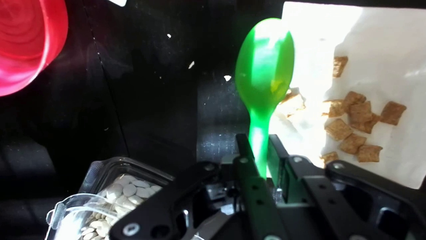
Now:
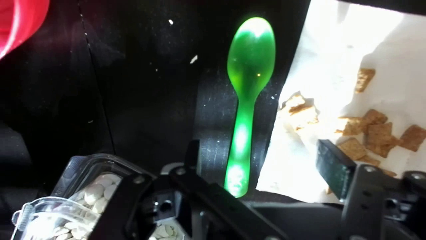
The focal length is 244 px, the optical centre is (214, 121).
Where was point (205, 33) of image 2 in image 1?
[198, 41]
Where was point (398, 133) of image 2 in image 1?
[377, 110]
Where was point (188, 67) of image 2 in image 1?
[187, 72]
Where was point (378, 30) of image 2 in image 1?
[343, 23]
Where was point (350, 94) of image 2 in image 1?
[329, 80]
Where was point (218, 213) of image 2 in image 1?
on the gripper
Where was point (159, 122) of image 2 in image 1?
[166, 124]
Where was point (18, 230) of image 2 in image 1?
[51, 228]
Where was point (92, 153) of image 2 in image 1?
[109, 157]
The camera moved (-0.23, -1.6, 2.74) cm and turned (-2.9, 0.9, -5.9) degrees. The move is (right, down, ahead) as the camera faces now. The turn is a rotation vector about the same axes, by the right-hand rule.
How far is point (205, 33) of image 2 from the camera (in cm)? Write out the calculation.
Match in image 1: (198, 41)
Lens distortion: small
Without the rotation = (198, 41) rotated by (2.9, -0.9, 5.9) degrees = (203, 26)
Disparity in y = 26 - 33 = -7 px, too small to triangulate
Depth by eye ≈ 17.4 cm
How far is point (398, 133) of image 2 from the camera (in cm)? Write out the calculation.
Match in image 1: (377, 110)
Lens distortion: small
Without the rotation = (377, 110) rotated by (2.9, -0.9, 5.9) degrees = (373, 114)
Disparity in x = 373 - 398 = -25 px
Pixels from centre = 373 - 214 = 159 px
Depth = (focal length · move right - pixels from centre · move ahead) / disparity = (244 · (-0.23) - 159 · 2.74) / (-25) = (-56.12 - 435.66) / (-25) = -491.78 / (-25) = 19.7 cm
